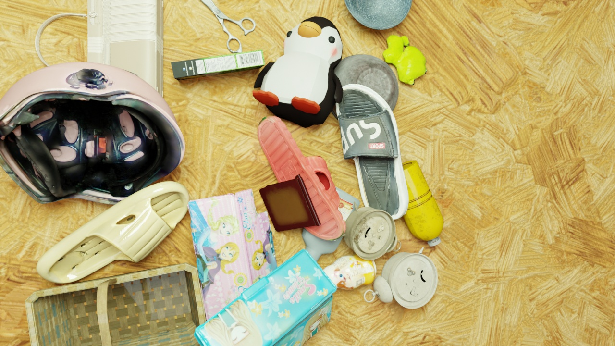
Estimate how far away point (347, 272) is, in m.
0.787
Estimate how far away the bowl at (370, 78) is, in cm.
82.3
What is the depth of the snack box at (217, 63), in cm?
74.9
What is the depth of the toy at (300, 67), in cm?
78.3
